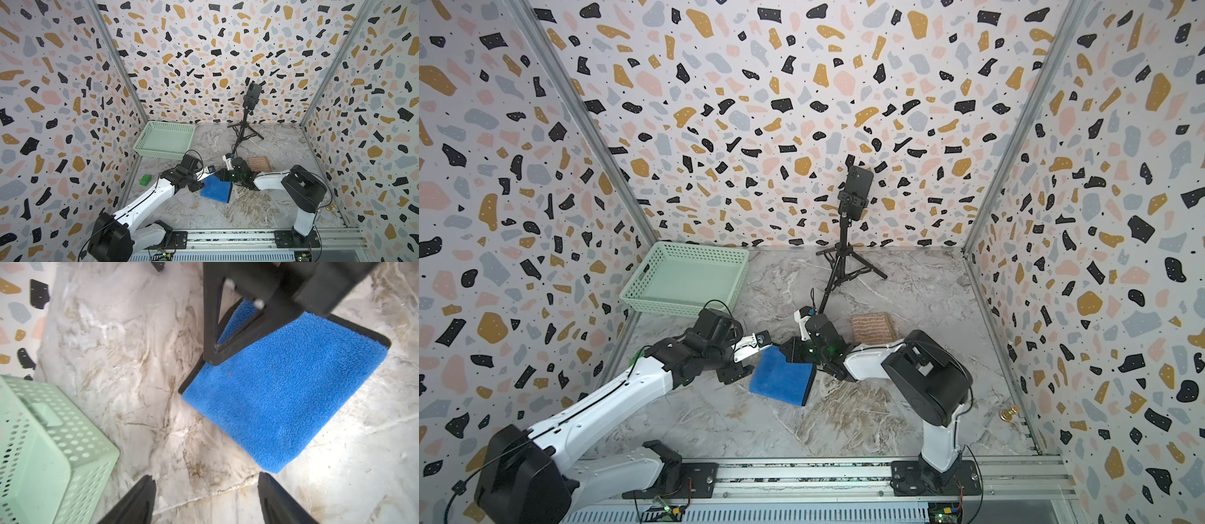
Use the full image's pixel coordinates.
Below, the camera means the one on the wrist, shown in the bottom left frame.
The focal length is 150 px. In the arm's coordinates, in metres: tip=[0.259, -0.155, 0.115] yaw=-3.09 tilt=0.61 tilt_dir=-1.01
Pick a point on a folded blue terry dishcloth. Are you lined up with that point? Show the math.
Folded blue terry dishcloth: pixel (283, 389)
Going straight down, the gripper lands at: (232, 442)
Error right in the picture ≈ 0.058 m
Error up in the picture ≈ 0.061 m
Picture right, in the arm's axes = (cos(yaw), sin(yaw)) = (cos(-3.09), sin(-3.09)) = (-0.999, -0.052)
Picture up, in the arm's axes = (-sin(yaw), cos(yaw)) = (0.052, -0.999)
Move = error right × picture right + error up × picture up = 0.058 × (-0.999, -0.052) + 0.061 × (0.052, -0.999) = (-0.055, -0.064) m
Target = tip + move = (0.259, -0.155) + (-0.055, -0.064) = (0.204, -0.219) m
Distance to move = √((-0.055)² + (-0.064)²) = 0.084 m
Lined up (within 0.02 m)? 0.084 ≥ 0.02, so no
